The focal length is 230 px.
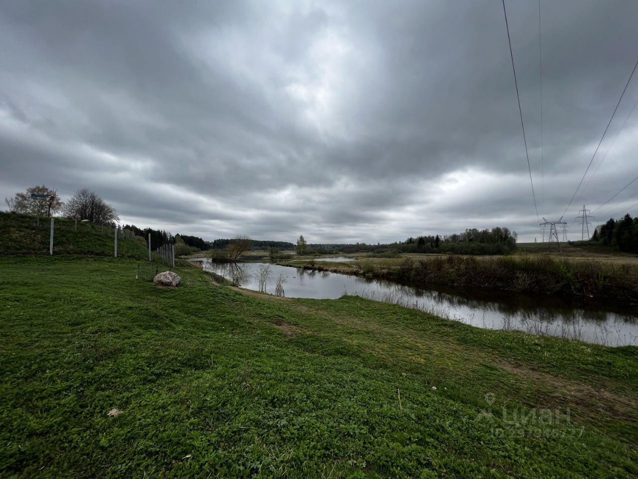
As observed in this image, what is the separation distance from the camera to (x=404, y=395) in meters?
4.57

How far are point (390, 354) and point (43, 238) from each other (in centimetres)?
2773

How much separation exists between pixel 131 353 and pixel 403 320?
12.4 m

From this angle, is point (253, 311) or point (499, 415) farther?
point (253, 311)

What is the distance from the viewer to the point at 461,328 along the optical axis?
1166 cm

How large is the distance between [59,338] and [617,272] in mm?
38009

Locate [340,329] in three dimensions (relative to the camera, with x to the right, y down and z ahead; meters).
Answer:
(0.97, 4.02, 10.17)

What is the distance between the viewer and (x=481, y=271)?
1101 inches

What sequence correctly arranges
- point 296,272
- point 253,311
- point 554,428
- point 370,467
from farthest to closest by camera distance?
point 296,272 > point 253,311 > point 554,428 > point 370,467

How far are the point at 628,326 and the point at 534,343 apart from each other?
11387 mm

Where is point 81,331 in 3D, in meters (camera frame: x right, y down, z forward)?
(-5.32, 2.06, 5.10)

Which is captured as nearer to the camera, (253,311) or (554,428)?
(554,428)

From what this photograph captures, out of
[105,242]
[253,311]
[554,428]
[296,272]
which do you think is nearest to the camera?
[554,428]

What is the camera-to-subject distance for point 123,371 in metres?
3.91

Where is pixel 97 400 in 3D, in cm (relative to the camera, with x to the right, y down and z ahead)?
(-307, 224, 316)

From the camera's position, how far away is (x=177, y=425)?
2873 mm

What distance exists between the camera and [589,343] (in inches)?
426

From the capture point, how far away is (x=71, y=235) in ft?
67.5

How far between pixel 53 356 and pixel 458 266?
1339 inches

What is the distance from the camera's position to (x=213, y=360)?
4.99 metres

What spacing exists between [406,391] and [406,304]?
14.4 metres

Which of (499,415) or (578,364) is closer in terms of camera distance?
(499,415)

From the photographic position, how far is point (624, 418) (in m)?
5.15
